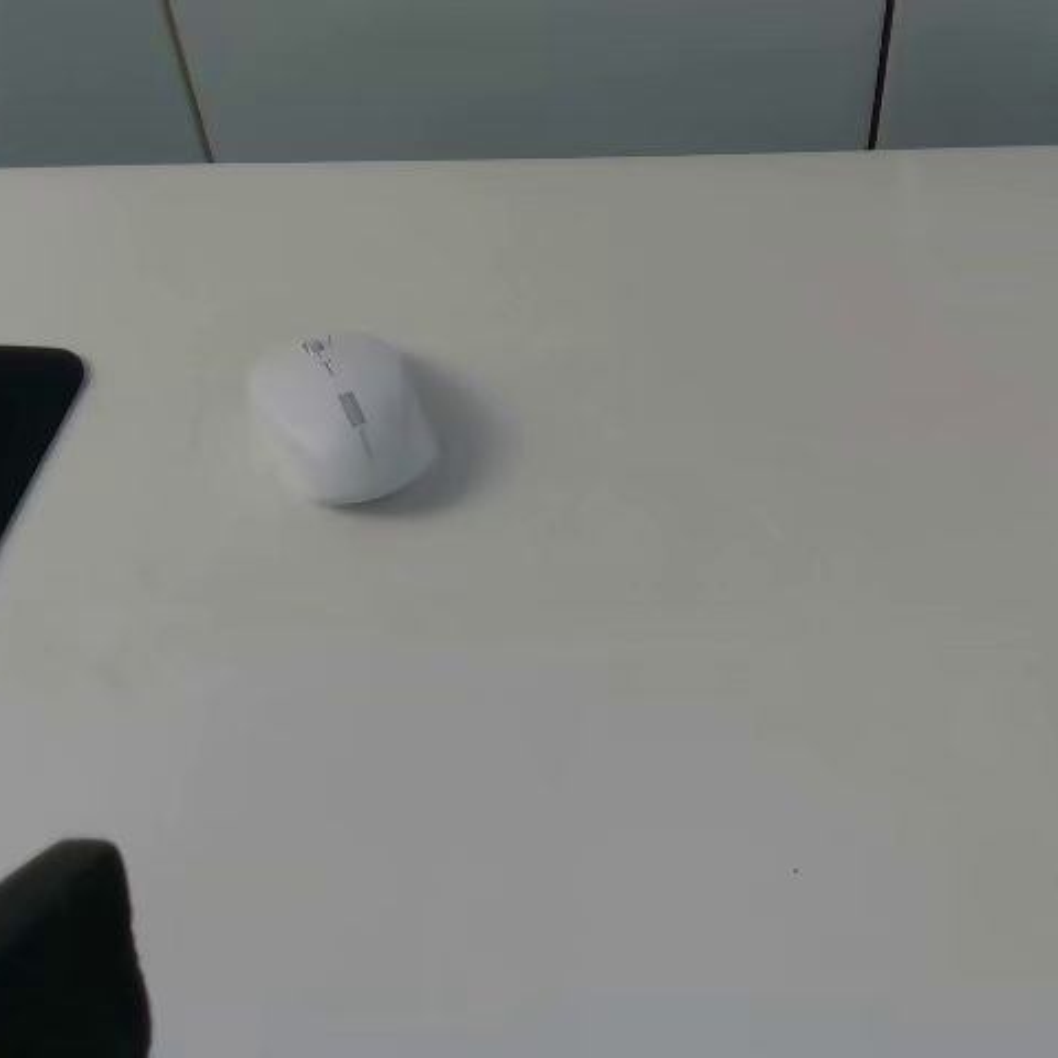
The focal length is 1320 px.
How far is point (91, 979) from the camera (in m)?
0.11
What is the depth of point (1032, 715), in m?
0.41
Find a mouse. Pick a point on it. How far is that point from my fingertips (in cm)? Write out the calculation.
Where the fingertips would meet: pixel (655, 878), depth ≈ 12.0 cm
Mouse: pixel (347, 435), depth ≈ 47.3 cm
Ahead = object depth − fingertip depth = 47.3 − 12.0 = 35.3 cm
Right of the fingertips ≈ -9.6 cm
Down from the fingertips ≈ -6.7 cm
Distance = √(ahead² + right² + down²) = √(35.3² + (-9.6)² + (-6.7)²) = 37.2 cm
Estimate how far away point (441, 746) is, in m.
0.41
